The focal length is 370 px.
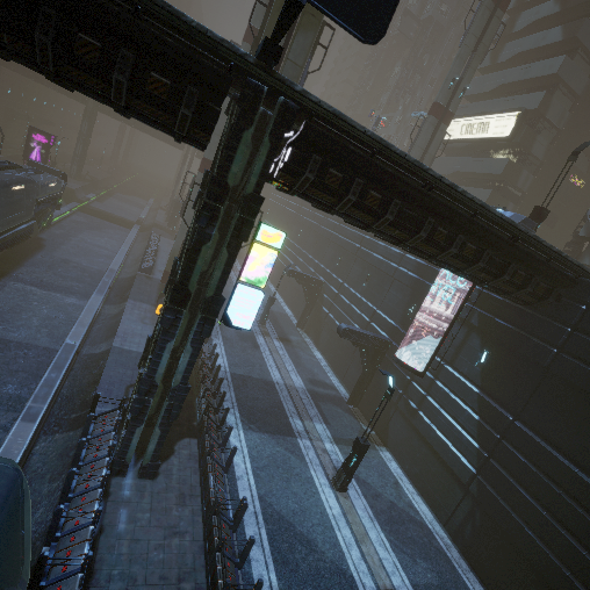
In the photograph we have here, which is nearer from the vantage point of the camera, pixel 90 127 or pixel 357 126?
pixel 357 126

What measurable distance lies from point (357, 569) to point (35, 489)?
34.2 ft

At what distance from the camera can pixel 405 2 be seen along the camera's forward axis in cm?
6492

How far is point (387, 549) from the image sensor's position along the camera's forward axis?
1305 centimetres

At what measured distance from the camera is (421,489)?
17.2m

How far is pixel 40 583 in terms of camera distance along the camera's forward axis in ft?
26.2

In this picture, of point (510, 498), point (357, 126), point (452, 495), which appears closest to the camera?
point (357, 126)

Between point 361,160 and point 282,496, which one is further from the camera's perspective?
point 282,496

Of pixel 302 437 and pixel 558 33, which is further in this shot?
pixel 558 33

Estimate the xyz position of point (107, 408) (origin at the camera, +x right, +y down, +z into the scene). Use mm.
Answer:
(-7215, 4430, 14542)

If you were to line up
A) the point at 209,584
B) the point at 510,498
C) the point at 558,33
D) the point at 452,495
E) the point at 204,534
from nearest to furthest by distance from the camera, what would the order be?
the point at 209,584 → the point at 204,534 → the point at 510,498 → the point at 452,495 → the point at 558,33

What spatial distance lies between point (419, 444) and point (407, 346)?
543 centimetres

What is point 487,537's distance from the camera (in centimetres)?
1366

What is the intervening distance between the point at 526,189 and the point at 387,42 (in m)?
54.8

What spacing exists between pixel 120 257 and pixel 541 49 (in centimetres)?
4318

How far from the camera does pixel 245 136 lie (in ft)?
31.2

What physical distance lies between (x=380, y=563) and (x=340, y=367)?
1525cm

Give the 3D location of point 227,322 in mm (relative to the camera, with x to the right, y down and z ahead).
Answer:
(-1982, 846, 11087)

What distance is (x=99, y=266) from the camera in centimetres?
3153

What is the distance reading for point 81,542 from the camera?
883 cm

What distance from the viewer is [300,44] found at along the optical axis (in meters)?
17.7

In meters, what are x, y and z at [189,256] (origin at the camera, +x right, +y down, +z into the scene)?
(-2.76, -0.99, 10.11)

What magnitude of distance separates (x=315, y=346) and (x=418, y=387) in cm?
1300
